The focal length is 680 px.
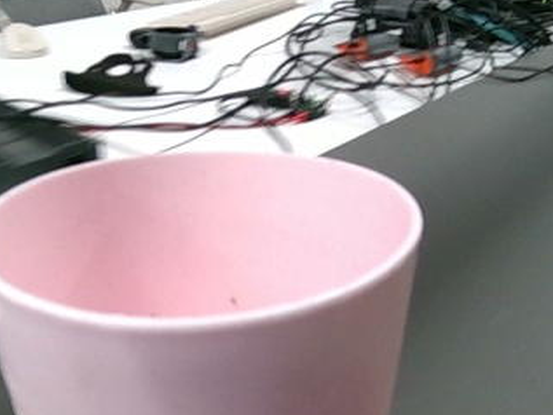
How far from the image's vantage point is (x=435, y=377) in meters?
0.388

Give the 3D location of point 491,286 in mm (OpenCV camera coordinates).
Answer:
(152, 57, 480)

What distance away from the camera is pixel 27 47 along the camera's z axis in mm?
982

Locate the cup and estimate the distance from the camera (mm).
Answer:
[210,358], 81 mm

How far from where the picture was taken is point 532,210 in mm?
595

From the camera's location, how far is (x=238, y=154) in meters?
0.137

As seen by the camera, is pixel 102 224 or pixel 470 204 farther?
pixel 470 204

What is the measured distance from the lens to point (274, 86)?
876 millimetres

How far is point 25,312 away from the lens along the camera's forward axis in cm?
8.4

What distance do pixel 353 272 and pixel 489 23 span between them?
1095 millimetres

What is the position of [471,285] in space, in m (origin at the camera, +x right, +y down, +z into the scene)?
(0.139, 0.056, 0.481)

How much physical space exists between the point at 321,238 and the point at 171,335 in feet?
0.195

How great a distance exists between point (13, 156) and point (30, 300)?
0.468 meters

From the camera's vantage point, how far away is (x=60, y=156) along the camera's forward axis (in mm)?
529

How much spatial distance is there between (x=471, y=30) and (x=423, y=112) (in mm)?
367

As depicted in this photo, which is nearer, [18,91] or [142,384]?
[142,384]

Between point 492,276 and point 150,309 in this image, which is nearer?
point 150,309

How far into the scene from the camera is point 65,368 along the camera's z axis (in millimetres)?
85
